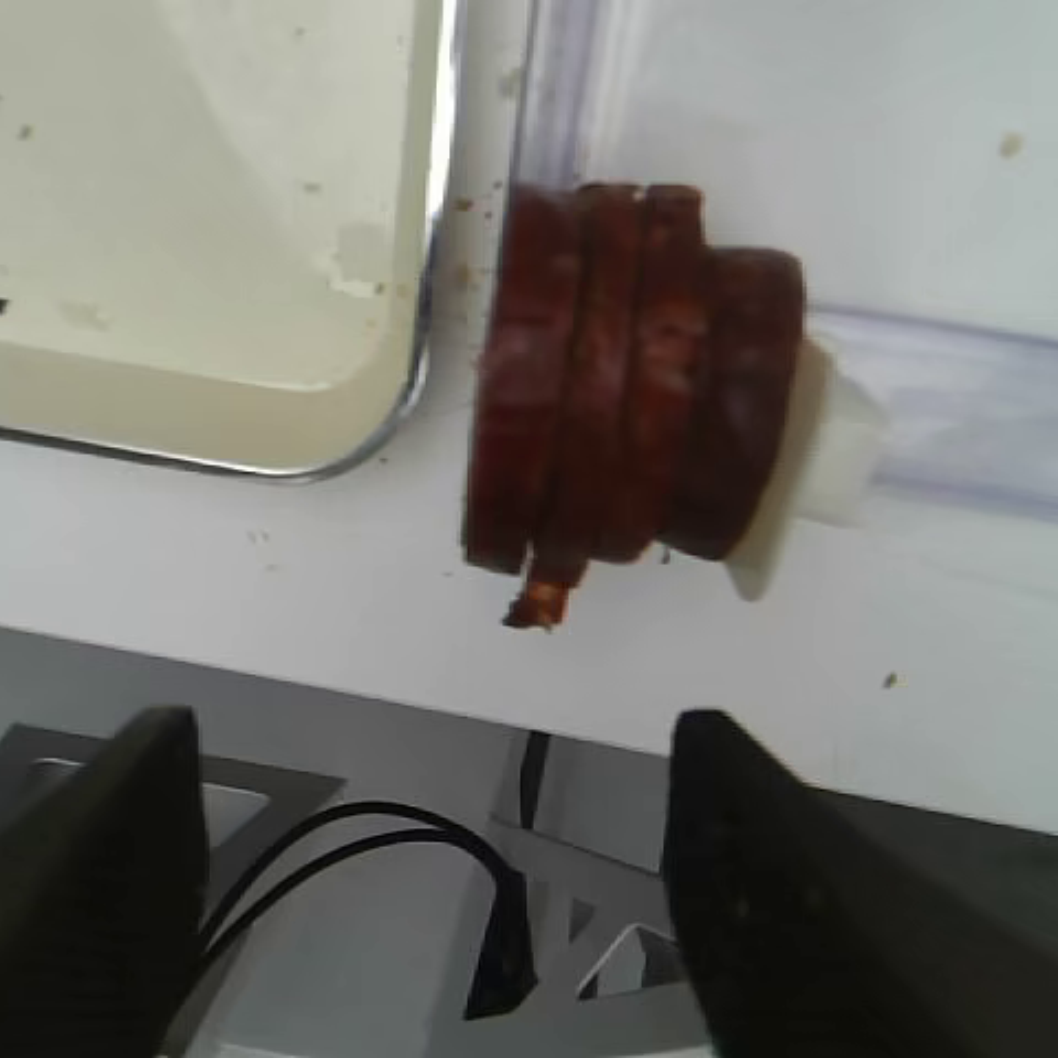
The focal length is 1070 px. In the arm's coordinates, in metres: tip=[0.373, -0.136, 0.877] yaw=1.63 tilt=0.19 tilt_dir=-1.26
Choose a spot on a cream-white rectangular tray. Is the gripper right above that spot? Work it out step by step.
Cream-white rectangular tray: at (126, 225)
Where the gripper would land: (492, 587)
Offset right in the image ≈ -0.082 m
Offset up in the image ≈ 0.040 m
Image right, in the arm's axes = (cos(yaw), sin(yaw)) = (cos(1.63), sin(1.63)) = (-0.059, 0.998)
Image up, in the arm's axes = (-sin(yaw), cos(yaw)) = (-0.998, -0.059)
Move = offset right * image right + offset up * image up = -0.082 * (-0.059, 0.998) + 0.040 * (-0.998, -0.059) = (-0.035, -0.084) m
Target = tip + move = (0.373, -0.136) + (-0.035, -0.084) = (0.338, -0.220) m
Length of the move = sqrt((-0.035)^2 + (-0.084)^2) = 0.091 m
Lined up (within 0.02 m)? 0.091 >= 0.02, so no
